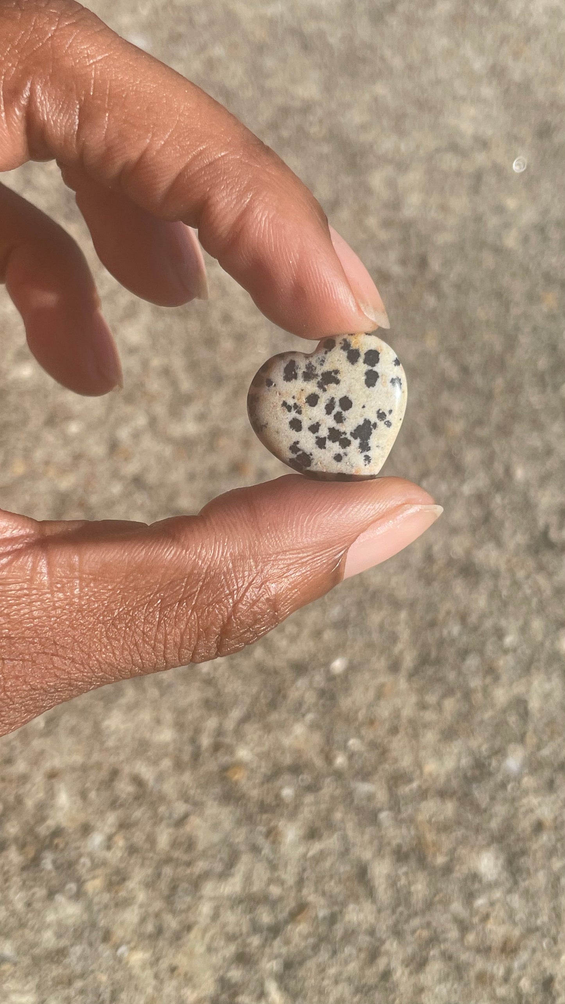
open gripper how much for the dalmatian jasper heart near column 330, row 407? about 20 mm
